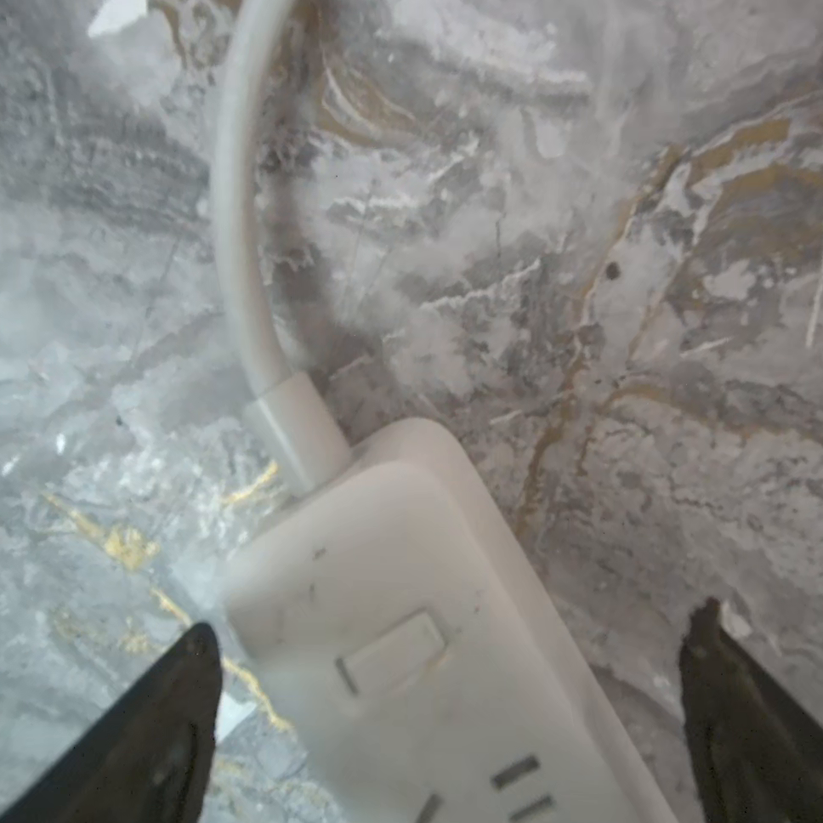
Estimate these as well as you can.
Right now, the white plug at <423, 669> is 1.2 cm from the gripper tips.
